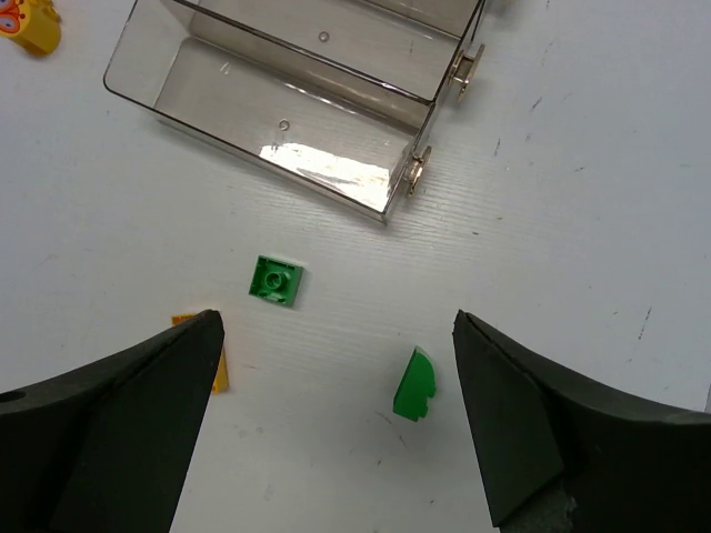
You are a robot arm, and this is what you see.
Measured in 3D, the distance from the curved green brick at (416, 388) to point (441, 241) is 113 mm.
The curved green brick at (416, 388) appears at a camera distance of 312 mm.
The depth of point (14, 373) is 381 mm.
